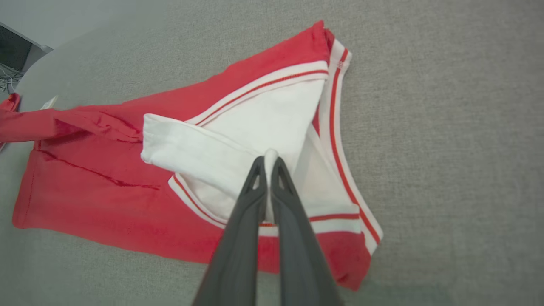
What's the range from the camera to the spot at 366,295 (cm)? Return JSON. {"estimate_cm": 13.2}
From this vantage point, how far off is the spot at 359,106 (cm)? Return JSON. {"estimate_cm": 16.1}
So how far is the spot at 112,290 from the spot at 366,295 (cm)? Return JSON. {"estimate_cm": 23.5}
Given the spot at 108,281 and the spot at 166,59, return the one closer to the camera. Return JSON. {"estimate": "spot at 108,281"}
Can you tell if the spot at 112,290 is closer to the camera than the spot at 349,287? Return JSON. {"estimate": false}
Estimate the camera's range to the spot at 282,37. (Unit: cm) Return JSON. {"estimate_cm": 20.4}
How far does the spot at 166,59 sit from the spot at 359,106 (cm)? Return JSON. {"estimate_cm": 23.2}
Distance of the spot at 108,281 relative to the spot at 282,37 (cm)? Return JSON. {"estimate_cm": 30.2}
